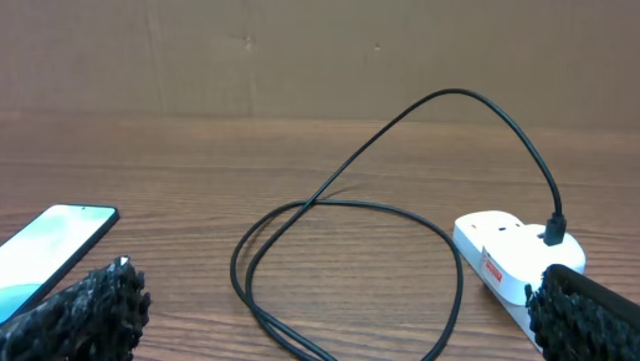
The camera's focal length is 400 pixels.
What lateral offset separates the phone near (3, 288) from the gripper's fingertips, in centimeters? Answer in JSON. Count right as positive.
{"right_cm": -27}
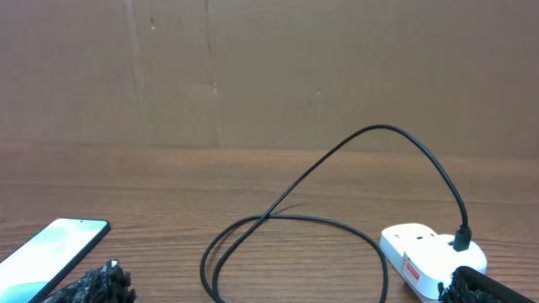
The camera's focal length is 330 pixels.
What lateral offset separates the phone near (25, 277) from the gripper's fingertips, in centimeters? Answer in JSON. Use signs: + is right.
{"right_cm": -27}
